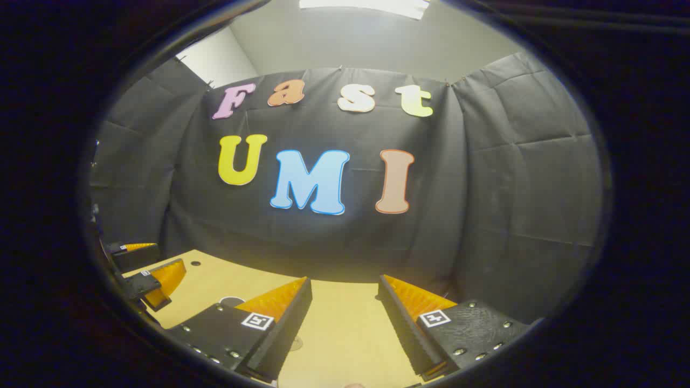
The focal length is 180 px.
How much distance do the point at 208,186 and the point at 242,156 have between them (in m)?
0.29

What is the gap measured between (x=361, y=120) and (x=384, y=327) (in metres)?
0.98

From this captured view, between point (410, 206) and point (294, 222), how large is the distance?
1.702 ft

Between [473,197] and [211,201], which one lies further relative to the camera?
[211,201]

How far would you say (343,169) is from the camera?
751 millimetres

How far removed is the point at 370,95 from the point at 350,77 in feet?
0.73

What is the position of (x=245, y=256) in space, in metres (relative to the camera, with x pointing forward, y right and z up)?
(0.724, -0.506, -0.330)

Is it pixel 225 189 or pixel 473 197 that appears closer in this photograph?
pixel 473 197

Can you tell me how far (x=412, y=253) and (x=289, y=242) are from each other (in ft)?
1.84

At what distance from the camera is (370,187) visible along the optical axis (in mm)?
738

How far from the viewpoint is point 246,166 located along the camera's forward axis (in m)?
0.77

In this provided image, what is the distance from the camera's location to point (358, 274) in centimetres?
71.8

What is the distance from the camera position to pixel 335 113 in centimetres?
78.7

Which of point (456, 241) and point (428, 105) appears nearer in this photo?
point (456, 241)

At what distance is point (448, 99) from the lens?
29.64 inches

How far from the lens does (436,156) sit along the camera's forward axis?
2.393 feet

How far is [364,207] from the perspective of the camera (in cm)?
73.0

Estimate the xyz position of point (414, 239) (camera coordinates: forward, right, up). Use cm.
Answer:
(71.6, 30.8, -20.6)

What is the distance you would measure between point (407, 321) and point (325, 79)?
1.19 meters

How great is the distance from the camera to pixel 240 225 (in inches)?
29.17

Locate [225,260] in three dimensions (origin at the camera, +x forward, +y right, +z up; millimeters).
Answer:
(718, -653, -376)
